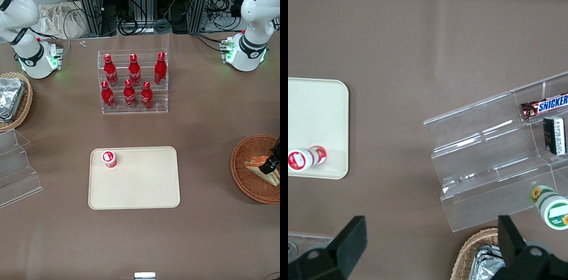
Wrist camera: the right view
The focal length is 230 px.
How far is point [441, 66] located from the small red-and-white bottle near [305, 158], in m? Tell me briefly. -> My estimate is 0.382 metres.
How far is point [543, 188] located from point [505, 138], in m? Tell me briefly. -> My estimate is 0.207 metres.
How far is point [519, 73] located from point [476, 44], in m? Tell me briefly. -> My estimate is 0.126 metres.
How far is point [470, 268] located from point [454, 176], in m? Tell me briefly. -> My estimate is 0.260 metres.
The small red-and-white bottle near [305, 158] — depth, in m? Tell me briefly. -> It's roughly 0.557 metres from the lens.
Depth to point [470, 268], please. Give it in m. Tell me briefly. -> Estimated at 0.626 metres.
